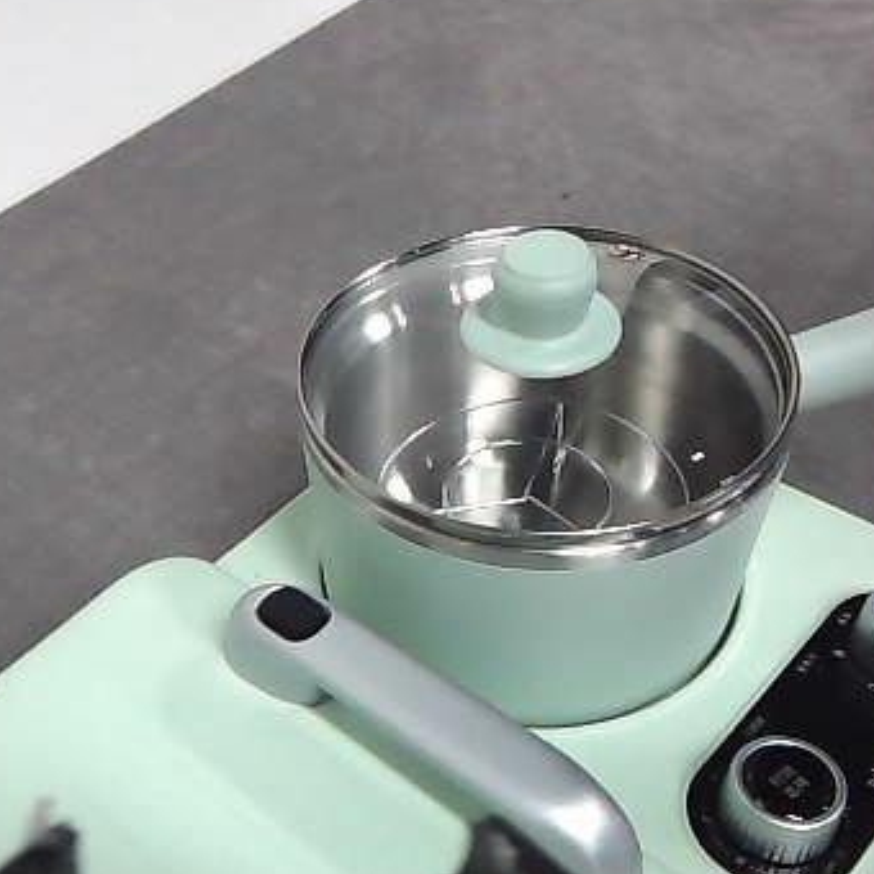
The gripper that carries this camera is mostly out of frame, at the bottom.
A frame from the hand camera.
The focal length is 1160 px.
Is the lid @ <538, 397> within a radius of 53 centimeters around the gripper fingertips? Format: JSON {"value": true}
